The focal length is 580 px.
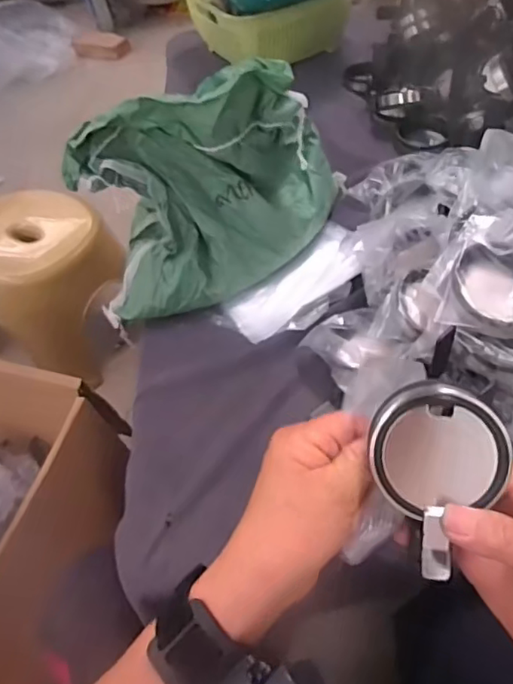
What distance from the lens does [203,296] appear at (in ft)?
1.87

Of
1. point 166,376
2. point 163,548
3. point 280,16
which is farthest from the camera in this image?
point 280,16

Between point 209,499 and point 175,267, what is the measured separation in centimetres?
22.3

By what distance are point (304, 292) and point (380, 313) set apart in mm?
101

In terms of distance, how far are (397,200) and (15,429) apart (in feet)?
2.22

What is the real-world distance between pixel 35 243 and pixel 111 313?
56.0cm

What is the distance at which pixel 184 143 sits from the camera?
20.63 inches

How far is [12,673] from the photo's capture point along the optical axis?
1.939ft

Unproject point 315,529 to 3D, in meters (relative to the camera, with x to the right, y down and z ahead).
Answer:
(0.031, 0.095, 0.305)

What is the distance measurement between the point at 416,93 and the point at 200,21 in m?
0.40

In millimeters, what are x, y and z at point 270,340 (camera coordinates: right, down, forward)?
(14, -3, 544)

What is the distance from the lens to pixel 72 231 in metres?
1.05

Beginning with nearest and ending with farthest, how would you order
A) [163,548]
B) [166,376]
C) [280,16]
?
[163,548], [166,376], [280,16]

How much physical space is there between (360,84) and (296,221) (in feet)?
1.25

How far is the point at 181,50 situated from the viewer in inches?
38.29

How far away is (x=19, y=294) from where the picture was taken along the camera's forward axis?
1.08m

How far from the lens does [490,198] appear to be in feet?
1.53

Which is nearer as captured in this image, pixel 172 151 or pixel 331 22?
pixel 172 151

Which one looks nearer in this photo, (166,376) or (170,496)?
(170,496)

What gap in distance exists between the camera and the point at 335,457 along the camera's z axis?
1.073 feet

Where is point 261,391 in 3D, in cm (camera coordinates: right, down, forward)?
(0.6, 4.2, 51.8)

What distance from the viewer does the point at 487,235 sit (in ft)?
1.49

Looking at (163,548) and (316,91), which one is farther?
(316,91)
